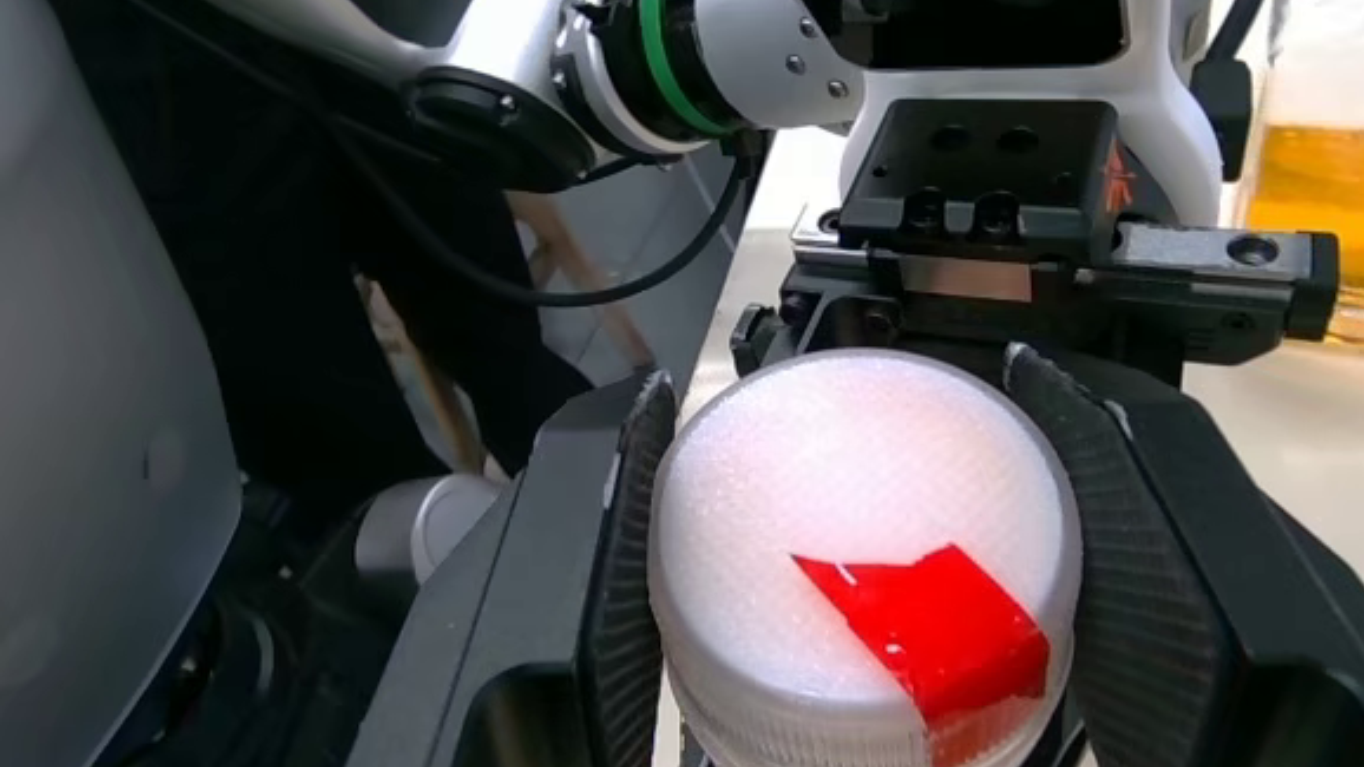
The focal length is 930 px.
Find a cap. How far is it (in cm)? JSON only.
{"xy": [860, 543], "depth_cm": 7.6}
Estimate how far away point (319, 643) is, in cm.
37.4
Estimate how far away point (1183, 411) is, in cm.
7.6
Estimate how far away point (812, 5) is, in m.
0.129
